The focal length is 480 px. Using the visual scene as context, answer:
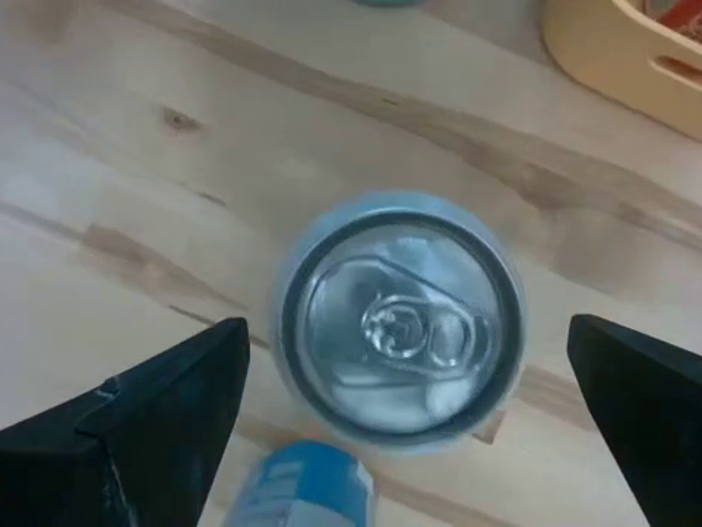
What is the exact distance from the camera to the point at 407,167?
0.736 feet

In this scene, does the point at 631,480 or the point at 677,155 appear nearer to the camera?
the point at 631,480

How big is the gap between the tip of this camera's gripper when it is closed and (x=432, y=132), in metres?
0.142

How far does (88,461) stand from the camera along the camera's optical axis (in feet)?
0.188

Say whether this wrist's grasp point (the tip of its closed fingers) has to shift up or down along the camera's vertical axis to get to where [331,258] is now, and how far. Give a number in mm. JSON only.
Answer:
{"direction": "up", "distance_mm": 19}

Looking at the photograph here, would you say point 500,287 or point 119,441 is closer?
point 119,441

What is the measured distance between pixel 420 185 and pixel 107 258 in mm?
154

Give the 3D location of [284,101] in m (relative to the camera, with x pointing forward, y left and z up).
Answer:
(0.227, 0.031, 0.076)

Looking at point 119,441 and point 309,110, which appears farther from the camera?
point 309,110

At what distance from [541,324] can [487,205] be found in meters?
0.062

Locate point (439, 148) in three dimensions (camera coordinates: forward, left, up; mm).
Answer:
(223, -42, 54)

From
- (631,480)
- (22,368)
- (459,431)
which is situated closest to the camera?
(631,480)

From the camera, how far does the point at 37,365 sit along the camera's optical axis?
0.779ft

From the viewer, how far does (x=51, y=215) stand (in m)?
0.235

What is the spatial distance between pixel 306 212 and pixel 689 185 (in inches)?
7.20

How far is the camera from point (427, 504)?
0.230m

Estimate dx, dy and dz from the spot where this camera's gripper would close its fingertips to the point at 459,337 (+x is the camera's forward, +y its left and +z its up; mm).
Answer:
(-2, -8, 1)

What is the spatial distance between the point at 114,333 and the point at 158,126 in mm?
101

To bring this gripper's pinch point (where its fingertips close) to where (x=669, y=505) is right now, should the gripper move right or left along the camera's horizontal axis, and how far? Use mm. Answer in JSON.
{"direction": "right", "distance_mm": 36}

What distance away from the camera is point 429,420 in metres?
0.108

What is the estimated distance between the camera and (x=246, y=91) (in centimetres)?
22.8

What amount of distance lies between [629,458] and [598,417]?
0.43 inches

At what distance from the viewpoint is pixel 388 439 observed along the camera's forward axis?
4.32 inches

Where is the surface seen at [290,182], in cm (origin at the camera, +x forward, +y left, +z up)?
(22.8, 2.8, 3.9)

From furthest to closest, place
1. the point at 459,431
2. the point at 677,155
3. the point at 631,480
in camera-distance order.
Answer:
the point at 677,155
the point at 459,431
the point at 631,480

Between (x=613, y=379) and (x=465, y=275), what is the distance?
3.6cm

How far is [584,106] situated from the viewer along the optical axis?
21.8 cm
